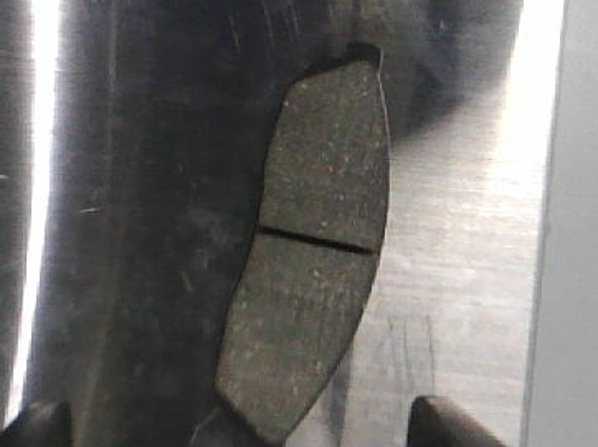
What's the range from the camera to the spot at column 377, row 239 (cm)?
22.3
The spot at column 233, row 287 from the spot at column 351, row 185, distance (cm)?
4.3
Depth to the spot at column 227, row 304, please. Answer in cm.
23.0
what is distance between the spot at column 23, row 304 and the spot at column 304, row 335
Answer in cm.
8.3
